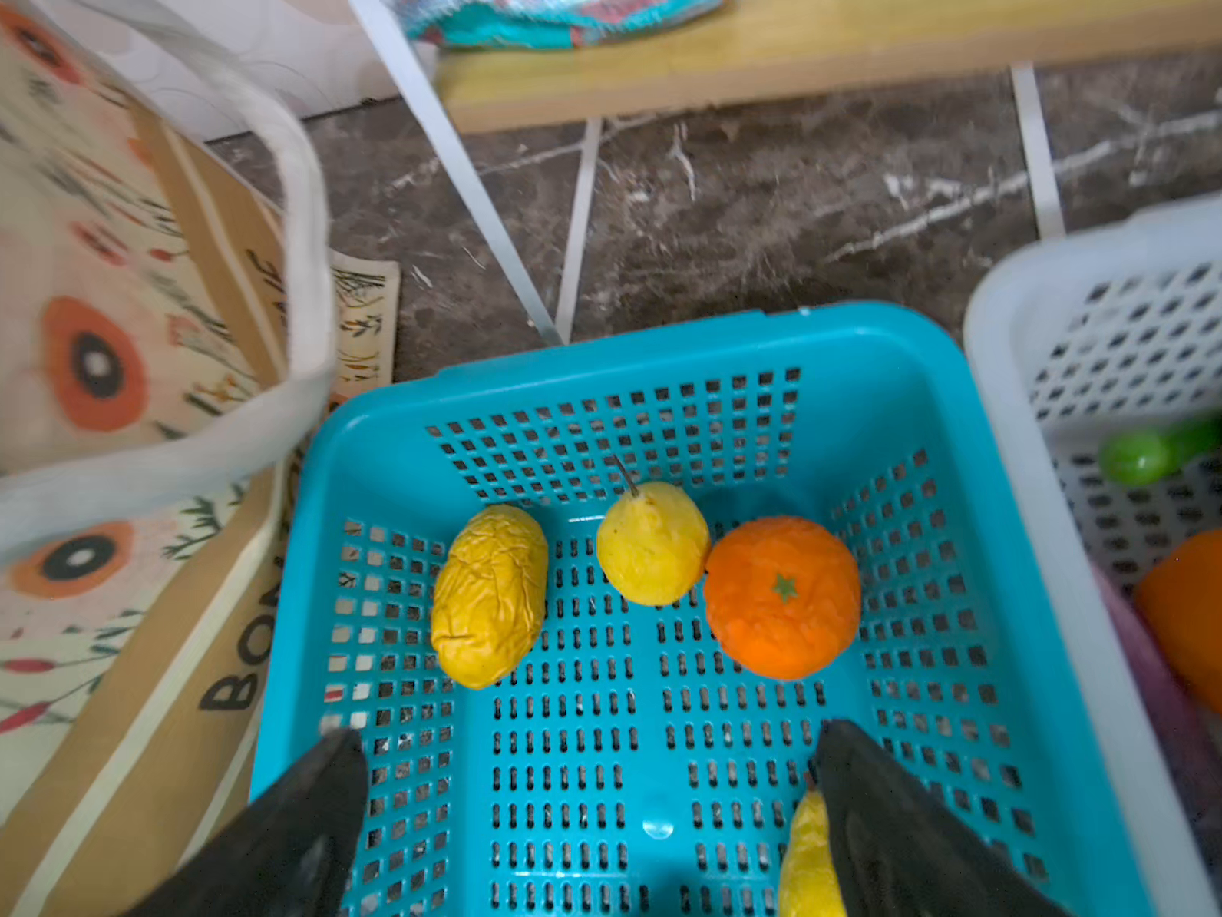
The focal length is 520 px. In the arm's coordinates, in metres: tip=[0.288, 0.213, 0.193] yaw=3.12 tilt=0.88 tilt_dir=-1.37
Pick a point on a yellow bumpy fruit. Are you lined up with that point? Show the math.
Yellow bumpy fruit: at (489, 612)
Spot straight below the gripper: (680, 707)
Error right in the image ≈ -0.081 m
Error up in the image ≈ 0.039 m
Image right, in the arm's axes = (cos(yaw), sin(yaw)) = (cos(3.12), sin(3.12)) = (-1.000, 0.022)
Image up, in the arm's axes = (-sin(yaw), cos(yaw)) = (-0.022, -1.000)
Move = error right × image right + error up × image up = -0.081 × (-1.000, 0.022) + 0.039 × (-0.022, -1.000) = (0.080, -0.041) m
New position = tip + move = (0.288, 0.213) + (0.080, -0.041) = (0.368, 0.172) m
Length of the move = √(0.080² + (-0.041)²) = 0.090 m
Lined up (within 0.02 m)? 0.090 ≥ 0.02, so no
